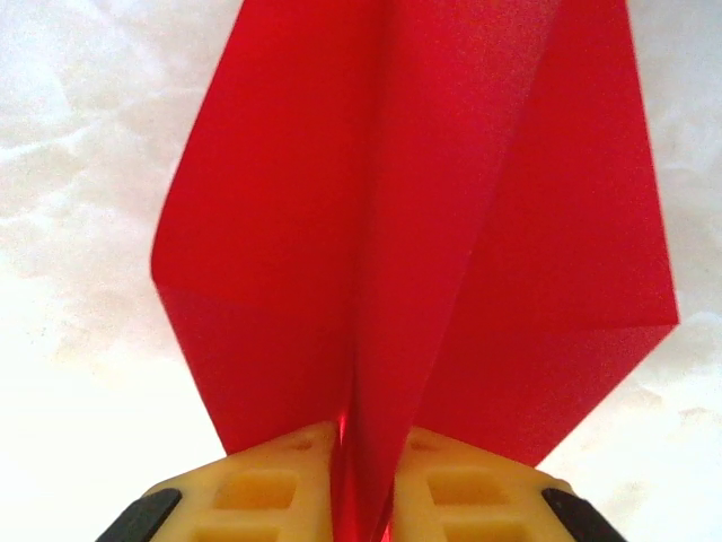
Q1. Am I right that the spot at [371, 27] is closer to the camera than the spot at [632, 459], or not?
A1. yep

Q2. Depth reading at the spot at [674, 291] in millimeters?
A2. 103 mm

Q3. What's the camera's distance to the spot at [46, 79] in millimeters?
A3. 90 mm

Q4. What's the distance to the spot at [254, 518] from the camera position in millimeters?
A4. 58 mm

